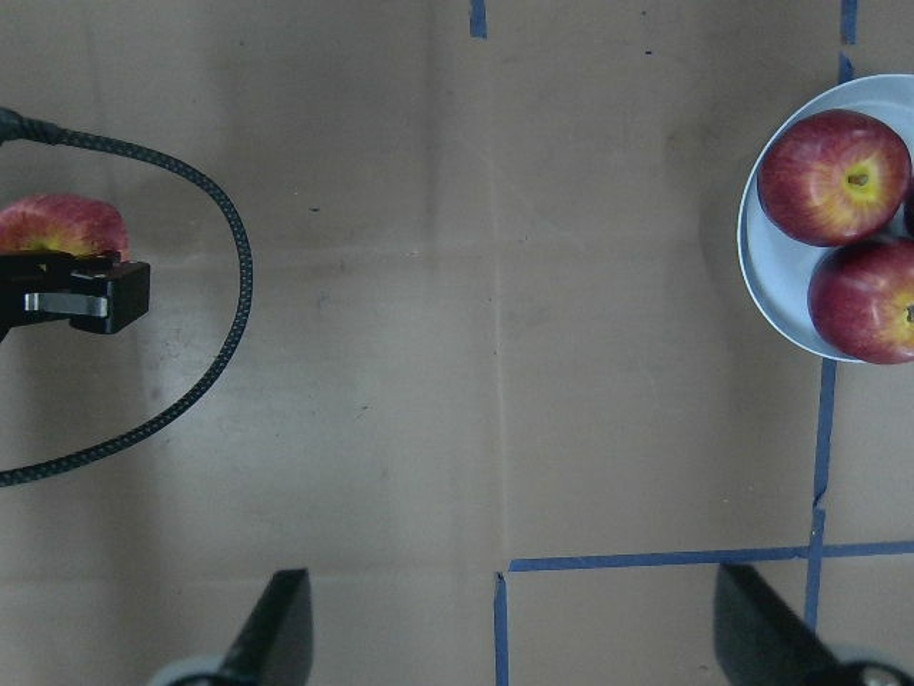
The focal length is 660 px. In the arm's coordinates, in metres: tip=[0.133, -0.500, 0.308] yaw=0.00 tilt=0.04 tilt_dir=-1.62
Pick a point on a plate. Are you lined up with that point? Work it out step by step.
Plate: pixel (779, 263)
Spot straight below the gripper: (481, 367)
Gap right in the image ≈ 0.198 m
Gap up in the image ≈ 0.068 m
Image right, in the arm's axes = (cos(yaw), sin(yaw)) = (cos(0.00), sin(0.00)) = (1.000, 0.000)
Image up, in the arm's axes = (-sin(yaw), cos(yaw)) = (0.000, 1.000)
Move = gap right × image right + gap up × image up = 0.198 × (1.000, 0.000) + 0.068 × (0.000, 1.000) = (0.198, 0.068) m
Goal = tip + move = (0.133, -0.500) + (0.198, 0.068) = (0.331, -0.432) m
Distance to move = √(0.198² + 0.068²) = 0.209 m
Lined up (within 0.02 m)? 0.209 ≥ 0.02, so no
